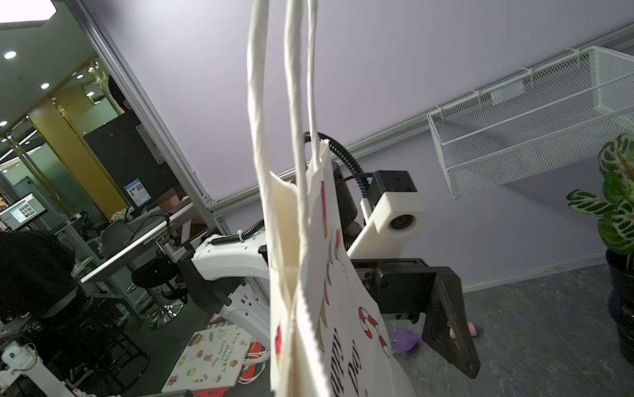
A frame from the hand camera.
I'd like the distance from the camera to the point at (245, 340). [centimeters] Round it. 95cm
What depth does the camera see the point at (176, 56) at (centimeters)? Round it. 72cm
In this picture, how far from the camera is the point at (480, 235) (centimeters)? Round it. 76cm
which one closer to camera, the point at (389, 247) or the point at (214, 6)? The point at (389, 247)
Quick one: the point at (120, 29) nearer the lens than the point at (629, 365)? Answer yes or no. No
